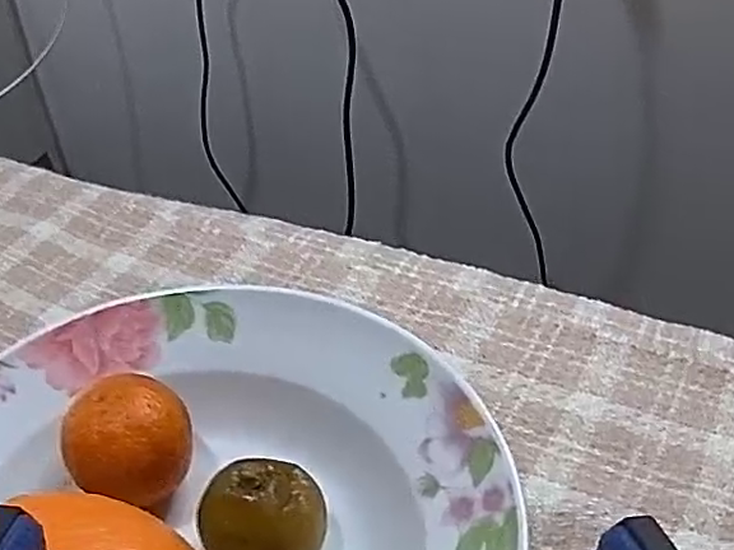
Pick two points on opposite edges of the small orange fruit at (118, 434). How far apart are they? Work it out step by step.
Actual size ≈ 3.7 cm
Edge pixels: (62, 419), (192, 454)
Size in the image = √((192 - 62)² + (454 - 419)²) = 135 px
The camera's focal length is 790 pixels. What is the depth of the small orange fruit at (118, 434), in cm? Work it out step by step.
Distance = focal length × actual size / size in the image = 790 × 3.7 / 135 = 21.7 cm
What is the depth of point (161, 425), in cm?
20.5
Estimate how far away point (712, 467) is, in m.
0.212
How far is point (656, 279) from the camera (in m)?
0.448
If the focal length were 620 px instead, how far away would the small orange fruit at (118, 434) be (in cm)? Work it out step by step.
Distance = focal length × actual size / size in the image = 620 × 3.7 / 135 = 17.0 cm
